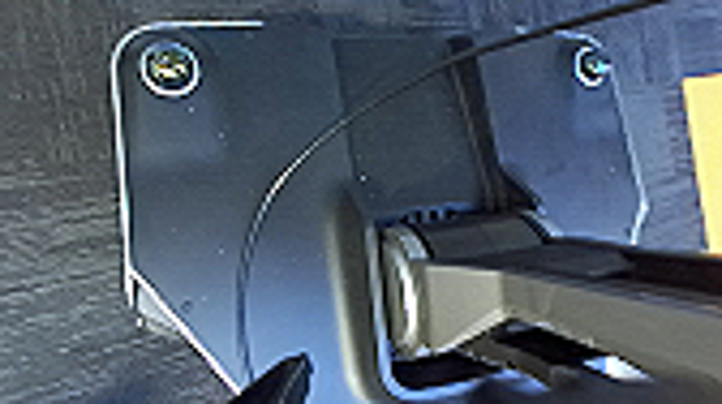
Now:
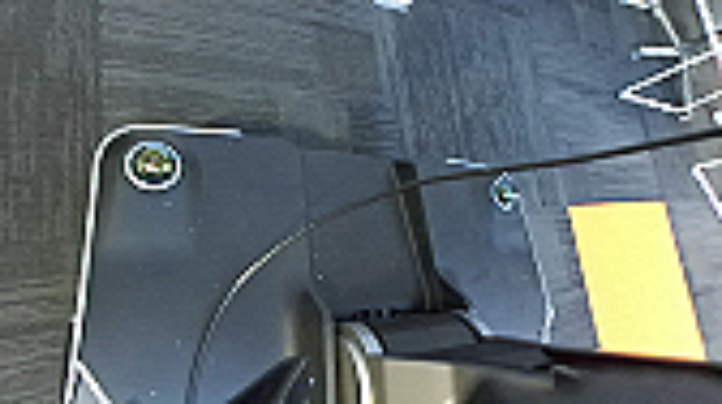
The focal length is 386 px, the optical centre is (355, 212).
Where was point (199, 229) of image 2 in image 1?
[228, 134]
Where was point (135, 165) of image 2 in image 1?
[151, 70]
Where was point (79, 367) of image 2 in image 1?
[134, 276]
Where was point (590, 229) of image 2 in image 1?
[710, 106]
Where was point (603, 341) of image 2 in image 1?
[711, 239]
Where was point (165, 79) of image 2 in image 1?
out of view
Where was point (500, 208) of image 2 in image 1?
[583, 83]
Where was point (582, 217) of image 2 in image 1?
[699, 90]
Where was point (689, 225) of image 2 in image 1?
out of view
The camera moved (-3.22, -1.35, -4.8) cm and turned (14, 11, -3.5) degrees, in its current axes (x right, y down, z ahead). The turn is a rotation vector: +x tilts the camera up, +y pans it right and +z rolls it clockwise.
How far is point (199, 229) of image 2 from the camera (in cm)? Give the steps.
Same point in image 1: (228, 134)
Lens distortion: small
Corrected for the turn = (228, 134) rotated by (-14, -11, 3.5) degrees = (146, 217)
Shift in x = 146 - 199 = -53 px
Pixels from centre = 146 - 355 = -209 px
Depth = (focal length * move right - pixels from centre * move ahead) / shift = (386 * (-3.22) - (-209) * (-4.8)) / (-53) = (-1242.92 - 1003.2) / (-53) = -2246.12 / (-53) = 42.4 cm
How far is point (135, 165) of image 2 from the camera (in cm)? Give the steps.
Same point in image 1: (151, 70)
Lens distortion: small
Corrected for the turn = (151, 70) rotated by (-14, -11, 3.5) degrees = (69, 144)
Shift in x = 69 - 135 = -66 px
Pixels from centre = 69 - 355 = -286 px
Depth = (focal length * move right - pixels from centre * move ahead) / shift = (386 * (-3.22) - (-286) * (-4.8)) / (-66) = (-1242.92 - 1372.8) / (-66) = -2615.72 / (-66) = 39.6 cm
